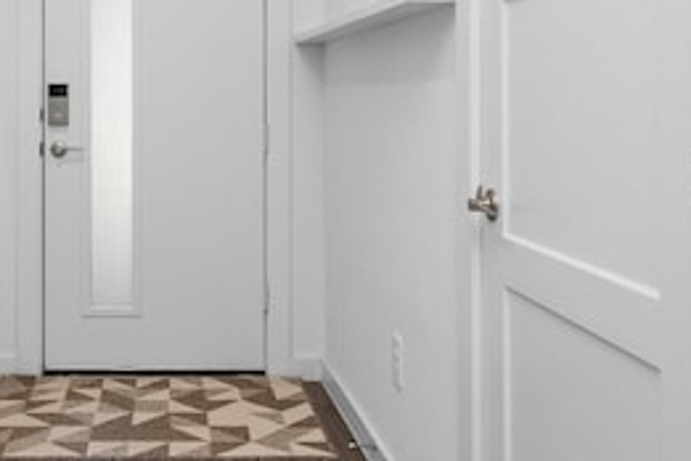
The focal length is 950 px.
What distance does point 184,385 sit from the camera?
3579mm

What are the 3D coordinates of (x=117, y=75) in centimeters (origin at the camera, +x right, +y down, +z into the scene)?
(-86, -58, 351)

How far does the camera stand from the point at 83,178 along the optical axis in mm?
3526

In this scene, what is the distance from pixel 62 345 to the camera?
11.8ft

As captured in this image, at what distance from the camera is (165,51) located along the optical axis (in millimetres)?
3520

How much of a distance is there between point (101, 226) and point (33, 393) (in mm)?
662

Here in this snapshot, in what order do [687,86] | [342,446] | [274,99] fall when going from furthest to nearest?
[274,99] → [342,446] → [687,86]

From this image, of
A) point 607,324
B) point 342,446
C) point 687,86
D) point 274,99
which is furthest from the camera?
point 274,99

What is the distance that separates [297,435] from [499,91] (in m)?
1.61

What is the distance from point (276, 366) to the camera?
3.76m

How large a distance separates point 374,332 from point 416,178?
651 mm

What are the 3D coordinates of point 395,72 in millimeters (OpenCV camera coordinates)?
(130, -421, 2579)

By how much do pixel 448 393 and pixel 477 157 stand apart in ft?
1.84

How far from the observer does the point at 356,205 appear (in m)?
3.13

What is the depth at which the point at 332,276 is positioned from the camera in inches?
141

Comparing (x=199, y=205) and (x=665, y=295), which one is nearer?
(x=665, y=295)

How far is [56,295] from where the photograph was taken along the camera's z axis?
11.7ft

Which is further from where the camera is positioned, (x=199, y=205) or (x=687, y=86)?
(x=199, y=205)

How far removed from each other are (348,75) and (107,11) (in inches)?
39.2

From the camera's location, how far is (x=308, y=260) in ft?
12.3

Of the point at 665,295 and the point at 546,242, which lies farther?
the point at 546,242

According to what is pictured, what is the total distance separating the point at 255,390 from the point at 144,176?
885 millimetres

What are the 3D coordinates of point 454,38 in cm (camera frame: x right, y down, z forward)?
(23, -41, 209)
